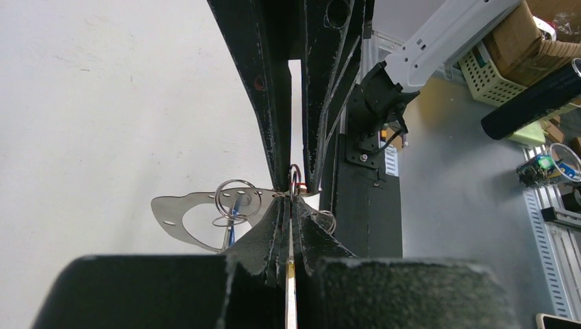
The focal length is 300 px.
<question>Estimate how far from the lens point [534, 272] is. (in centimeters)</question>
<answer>58.7 cm</answer>
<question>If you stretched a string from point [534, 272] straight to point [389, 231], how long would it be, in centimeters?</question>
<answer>33.5 cm</answer>
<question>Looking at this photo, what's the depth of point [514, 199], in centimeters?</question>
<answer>65.9 cm</answer>
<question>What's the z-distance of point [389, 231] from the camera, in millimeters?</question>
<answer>519 mm</answer>
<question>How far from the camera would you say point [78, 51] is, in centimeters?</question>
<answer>48.0 cm</answer>
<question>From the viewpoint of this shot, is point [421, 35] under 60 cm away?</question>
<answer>yes</answer>
